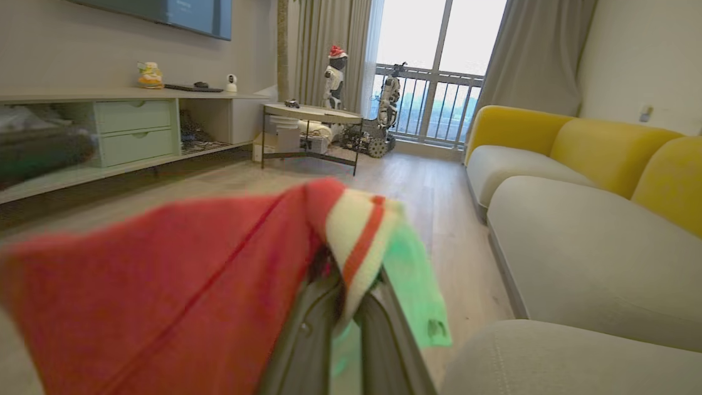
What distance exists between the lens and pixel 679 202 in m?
1.201

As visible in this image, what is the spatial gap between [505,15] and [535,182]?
259.4cm

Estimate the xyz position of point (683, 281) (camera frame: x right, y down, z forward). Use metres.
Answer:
(0.690, 0.175, 0.641)

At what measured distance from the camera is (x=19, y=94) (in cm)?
108.5

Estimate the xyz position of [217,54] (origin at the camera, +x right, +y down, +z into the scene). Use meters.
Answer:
(-1.055, -1.128, 2.385)

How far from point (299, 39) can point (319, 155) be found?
5.675 ft

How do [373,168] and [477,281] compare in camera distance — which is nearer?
[477,281]

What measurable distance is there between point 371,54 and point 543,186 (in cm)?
284.8

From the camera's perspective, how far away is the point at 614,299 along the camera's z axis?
2.000 feet

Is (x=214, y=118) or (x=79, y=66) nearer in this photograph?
(x=79, y=66)

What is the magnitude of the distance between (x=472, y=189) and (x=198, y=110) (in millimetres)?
2065

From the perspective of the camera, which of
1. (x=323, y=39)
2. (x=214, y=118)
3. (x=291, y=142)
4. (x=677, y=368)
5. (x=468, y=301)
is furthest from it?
(x=323, y=39)

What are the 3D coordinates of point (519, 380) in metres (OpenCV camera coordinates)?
(0.201, 0.219, 0.381)

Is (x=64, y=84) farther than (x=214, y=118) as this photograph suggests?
No

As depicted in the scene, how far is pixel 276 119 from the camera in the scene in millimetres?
2326

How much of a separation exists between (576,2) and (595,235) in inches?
125.29

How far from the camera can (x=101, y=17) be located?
1582mm

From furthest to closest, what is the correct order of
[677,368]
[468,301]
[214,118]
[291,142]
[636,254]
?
1. [291,142]
2. [214,118]
3. [468,301]
4. [636,254]
5. [677,368]

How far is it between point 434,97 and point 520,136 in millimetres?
1376

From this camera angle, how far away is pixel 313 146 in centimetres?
296.2

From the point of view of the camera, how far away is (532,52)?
3.067 meters

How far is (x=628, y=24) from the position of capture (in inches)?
92.56

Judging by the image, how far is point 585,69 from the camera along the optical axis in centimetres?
294.6
